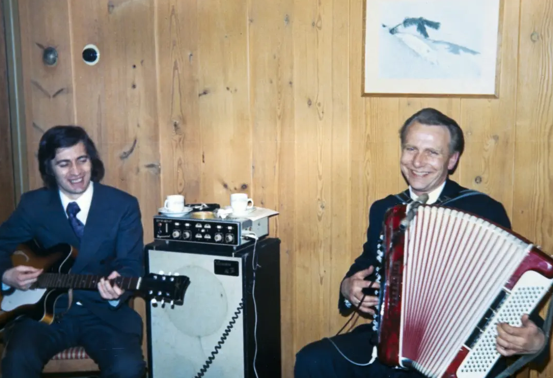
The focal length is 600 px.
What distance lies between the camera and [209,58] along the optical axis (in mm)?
2550

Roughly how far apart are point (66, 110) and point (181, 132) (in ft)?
1.84

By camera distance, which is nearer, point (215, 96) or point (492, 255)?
point (492, 255)

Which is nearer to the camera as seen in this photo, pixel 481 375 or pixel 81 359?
pixel 481 375

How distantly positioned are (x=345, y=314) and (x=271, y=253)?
0.41 m

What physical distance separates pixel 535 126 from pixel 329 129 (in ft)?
2.52

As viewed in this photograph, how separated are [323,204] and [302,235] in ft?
0.53

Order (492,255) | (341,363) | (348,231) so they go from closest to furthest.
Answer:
(492,255)
(341,363)
(348,231)

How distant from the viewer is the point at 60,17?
2.71 meters

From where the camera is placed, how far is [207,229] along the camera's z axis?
7.54ft

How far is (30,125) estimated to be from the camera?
9.16 feet

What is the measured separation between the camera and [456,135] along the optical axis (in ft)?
6.81

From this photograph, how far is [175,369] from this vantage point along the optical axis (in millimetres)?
2399

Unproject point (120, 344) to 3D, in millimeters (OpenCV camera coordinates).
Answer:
(-565, 563, 2184)

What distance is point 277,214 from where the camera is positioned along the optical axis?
8.26 ft

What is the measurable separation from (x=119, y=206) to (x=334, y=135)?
0.90m

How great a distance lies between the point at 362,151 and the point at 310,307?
0.70m

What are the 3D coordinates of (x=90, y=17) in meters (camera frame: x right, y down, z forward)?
(-0.82, -0.76, 2.68)

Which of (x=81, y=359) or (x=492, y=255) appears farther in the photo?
(x=81, y=359)

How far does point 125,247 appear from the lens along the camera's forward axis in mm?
2350

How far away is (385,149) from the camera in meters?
2.36

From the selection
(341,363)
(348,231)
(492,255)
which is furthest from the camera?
(348,231)

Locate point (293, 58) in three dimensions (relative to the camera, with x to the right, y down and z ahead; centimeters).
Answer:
(7, -53, 243)
